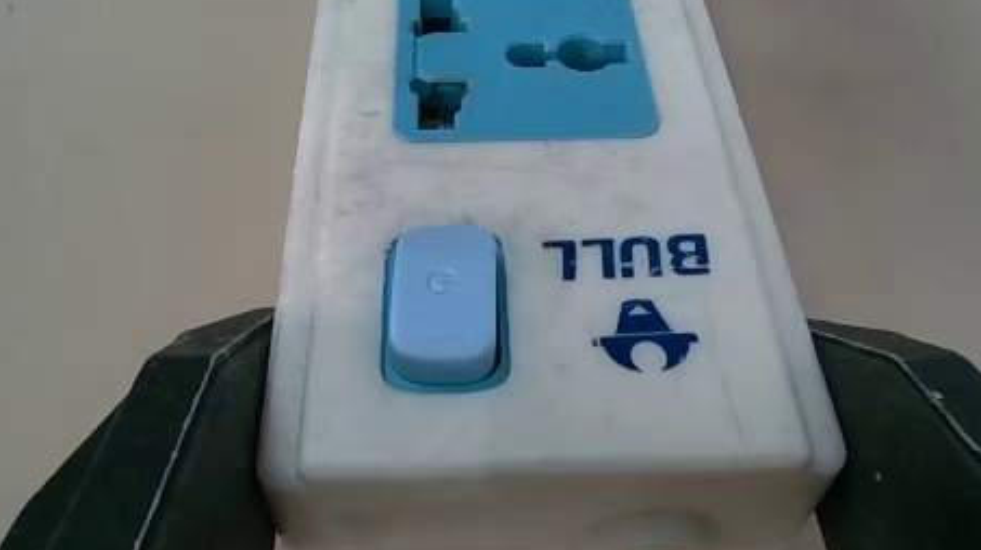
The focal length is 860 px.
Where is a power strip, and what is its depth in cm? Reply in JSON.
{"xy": [548, 377], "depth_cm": 8.1}
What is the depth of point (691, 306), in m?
0.09
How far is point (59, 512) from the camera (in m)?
0.06
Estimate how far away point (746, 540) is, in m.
0.08
